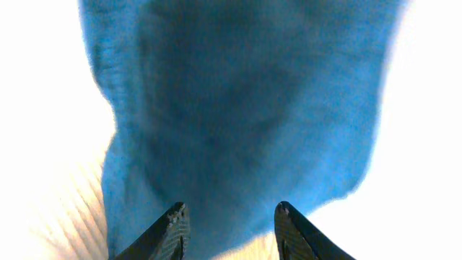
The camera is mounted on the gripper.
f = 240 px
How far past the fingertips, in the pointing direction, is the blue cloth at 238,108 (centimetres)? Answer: 11.5 centimetres
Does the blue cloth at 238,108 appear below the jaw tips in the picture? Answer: no
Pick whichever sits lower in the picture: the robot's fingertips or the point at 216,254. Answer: the point at 216,254
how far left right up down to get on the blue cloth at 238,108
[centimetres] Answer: 0.5 centimetres right / 0.1 centimetres up
